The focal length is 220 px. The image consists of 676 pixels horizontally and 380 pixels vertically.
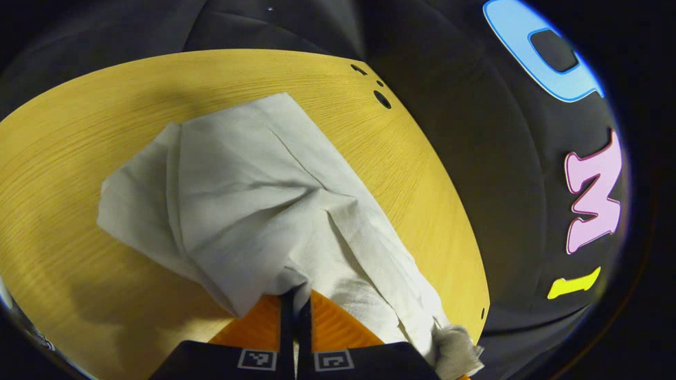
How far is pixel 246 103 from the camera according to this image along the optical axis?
171mm

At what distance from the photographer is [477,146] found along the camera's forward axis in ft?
1.428

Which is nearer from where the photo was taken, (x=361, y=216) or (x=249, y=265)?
(x=249, y=265)

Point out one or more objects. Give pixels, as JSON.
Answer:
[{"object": "yellow wooden table", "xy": [58, 150]}]

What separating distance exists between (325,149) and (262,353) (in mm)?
194

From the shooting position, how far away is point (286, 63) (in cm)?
24.5

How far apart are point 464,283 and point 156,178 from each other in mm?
563

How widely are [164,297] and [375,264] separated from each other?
169 mm

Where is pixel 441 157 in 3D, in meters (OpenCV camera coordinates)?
(0.275, -0.095, 0.529)

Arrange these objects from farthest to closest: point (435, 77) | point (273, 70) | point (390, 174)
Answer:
point (435, 77)
point (390, 174)
point (273, 70)

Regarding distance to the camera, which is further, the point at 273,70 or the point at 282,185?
the point at 273,70

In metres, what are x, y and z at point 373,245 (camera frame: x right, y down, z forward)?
(0.033, 0.056, 0.191)

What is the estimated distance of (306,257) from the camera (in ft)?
0.500

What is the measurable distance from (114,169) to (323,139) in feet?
0.610

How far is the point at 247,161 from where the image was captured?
15.1cm

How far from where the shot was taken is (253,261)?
0.391ft

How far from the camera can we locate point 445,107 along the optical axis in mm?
429

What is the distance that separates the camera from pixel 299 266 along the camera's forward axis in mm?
144
